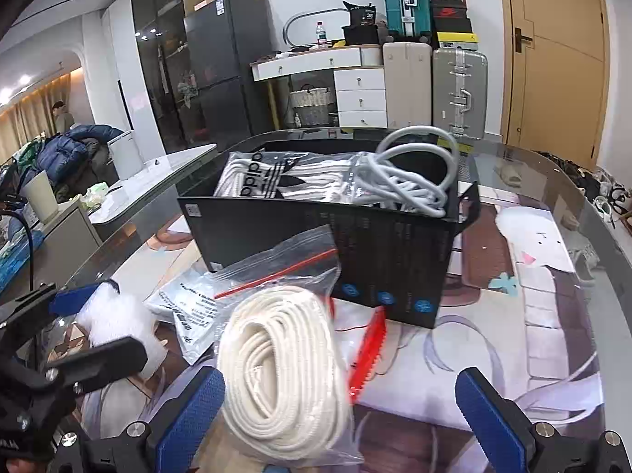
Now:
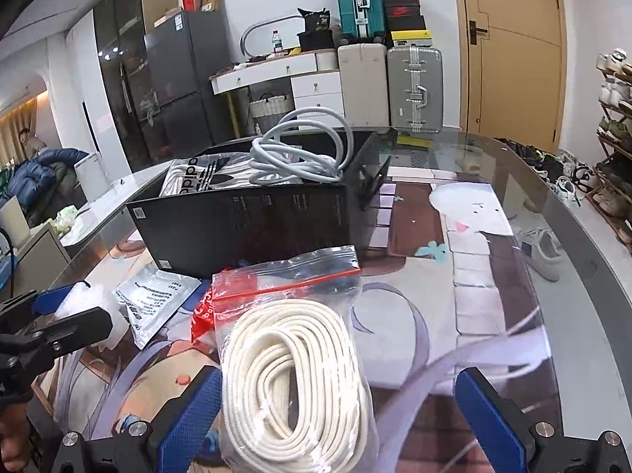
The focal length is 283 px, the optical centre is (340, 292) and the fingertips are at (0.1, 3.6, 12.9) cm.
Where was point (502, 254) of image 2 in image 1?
[566, 292]
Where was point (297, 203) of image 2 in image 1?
[399, 232]
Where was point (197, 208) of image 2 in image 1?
[269, 216]
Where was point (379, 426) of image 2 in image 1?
[457, 467]
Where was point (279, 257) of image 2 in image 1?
[360, 281]
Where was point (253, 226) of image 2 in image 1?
[337, 246]
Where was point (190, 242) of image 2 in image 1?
[251, 249]
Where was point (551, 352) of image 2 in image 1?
[603, 399]
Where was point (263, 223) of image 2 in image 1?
[351, 245]
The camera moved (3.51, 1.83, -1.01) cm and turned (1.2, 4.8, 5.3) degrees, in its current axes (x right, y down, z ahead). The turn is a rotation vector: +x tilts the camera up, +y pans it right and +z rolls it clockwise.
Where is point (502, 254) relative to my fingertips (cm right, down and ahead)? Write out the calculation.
In image 1: (566, 292)
Lens distortion: too large to triangulate
Estimated depth ≈ 19.4 cm
Right of the camera ≈ 12.7 cm
Down from the camera ≈ -3.0 cm
Offset = (right, down, depth) - fingertips = (12.7, -3.0, 19.4) - (0.1, 3.6, 12.9) = (12.6, -6.6, 6.5) cm
Would closing now pinch that exact spot? no
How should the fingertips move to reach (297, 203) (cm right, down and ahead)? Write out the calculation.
In image 1: (399, 232)
Lens distortion: small
Corrected for the turn = (399, 232) rotated by (-1.2, -4.8, -5.3) degrees = (369, 235)
Parallax in x = 369 - 297 = 72 px
Pixels from centre = 369 - 340 = 29 px
Depth = (focal length * move right - pixels from centre * move ahead) / parallax = (283 * 3.51 - 29 * (-1.01)) / 72 = (993.33 - (-29.29)) / 72 = 1022.62 / 72 = 14.2 cm
Right of the camera ≈ -2.3 cm
Down from the camera ≈ -4.7 cm
Offset = (right, down, depth) - fingertips = (-2.3, -4.7, 14.2) - (0.1, 3.6, 12.9) = (-2.4, -8.3, 1.3) cm
Would closing now pinch that exact spot? no
